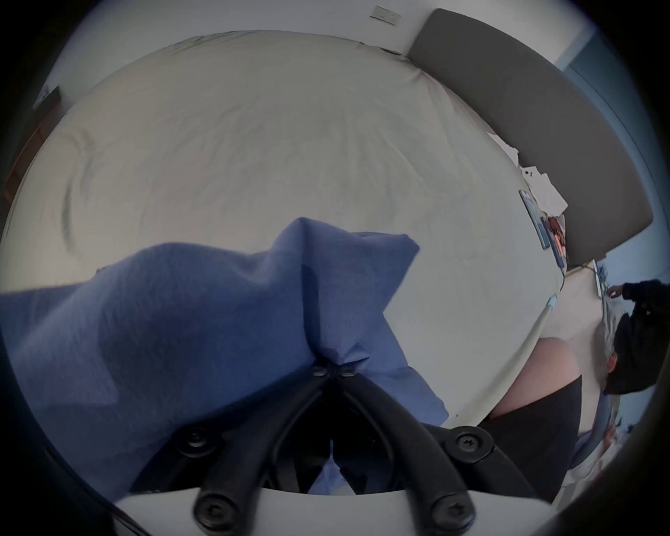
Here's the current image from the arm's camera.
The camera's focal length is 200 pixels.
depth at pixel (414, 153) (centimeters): 21.1
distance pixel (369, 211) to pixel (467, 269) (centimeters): 11.6
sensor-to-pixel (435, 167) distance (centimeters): 21.5
